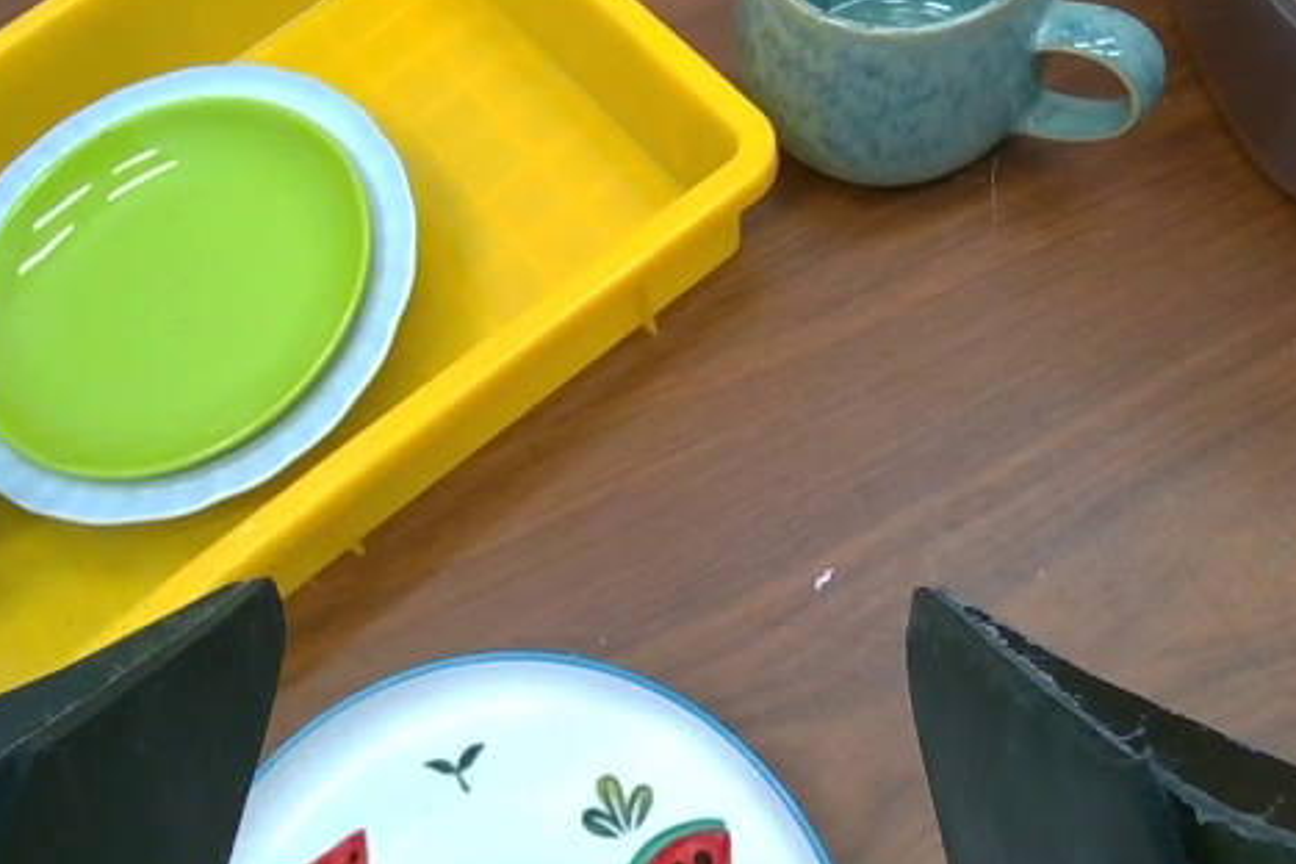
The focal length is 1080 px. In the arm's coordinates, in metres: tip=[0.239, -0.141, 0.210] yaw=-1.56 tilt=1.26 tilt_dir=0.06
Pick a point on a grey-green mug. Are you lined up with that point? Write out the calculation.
Grey-green mug: at (923, 45)
Going straight down, the gripper lands at: (713, 767)
Offset right in the image ~ 0.073 m
Offset up in the image ~ 0.195 m
Image right, in the arm's axes = (cos(yaw), sin(yaw)) = (cos(-1.56), sin(-1.56)) = (0.011, -1.000)
Image up, in the arm's axes = (-sin(yaw), cos(yaw)) = (1.000, 0.011)
Move = offset right * image right + offset up * image up = 0.073 * (0.011, -1.000) + 0.195 * (1.000, 0.011) = (0.196, -0.071) m
New position = tip + move = (0.239, -0.141) + (0.196, -0.071) = (0.435, -0.212) m
Distance to move = sqrt(0.196**2 + (-0.071)**2) = 0.208 m
Lined up (within 0.02 m)? 0.208 >= 0.02, so no
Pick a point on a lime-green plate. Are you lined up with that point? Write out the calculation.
Lime-green plate: at (167, 289)
Going straight down, the gripper lands at: (713, 767)
Offset right in the image ~ -0.185 m
Offset up in the image ~ 0.161 m
Image right, in the arm's axes = (cos(yaw), sin(yaw)) = (cos(-1.56), sin(-1.56)) = (0.011, -1.000)
Image up, in the arm's axes = (-sin(yaw), cos(yaw)) = (1.000, 0.011)
Move = offset right * image right + offset up * image up = -0.185 * (0.011, -1.000) + 0.161 * (1.000, 0.011) = (0.159, 0.187) m
New position = tip + move = (0.239, -0.141) + (0.159, 0.187) = (0.398, 0.046) m
Distance to move = sqrt(0.159**2 + 0.187**2) = 0.245 m
Lined up (within 0.02 m)? 0.245 >= 0.02, so no
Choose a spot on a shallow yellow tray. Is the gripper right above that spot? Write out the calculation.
Shallow yellow tray: at (585, 162)
Going straight down, the gripper lands at: (713, 767)
Offset right in the image ~ -0.044 m
Offset up in the image ~ 0.224 m
Image right, in the arm's axes = (cos(yaw), sin(yaw)) = (cos(-1.56), sin(-1.56)) = (0.011, -1.000)
Image up, in the arm's axes = (-sin(yaw), cos(yaw)) = (1.000, 0.011)
Move = offset right * image right + offset up * image up = -0.044 * (0.011, -1.000) + 0.224 * (1.000, 0.011) = (0.224, 0.046) m
New position = tip + move = (0.239, -0.141) + (0.224, 0.046) = (0.463, -0.095) m
Distance to move = sqrt(0.224**2 + 0.046**2) = 0.229 m
Lined up (within 0.02 m)? 0.229 >= 0.02, so no
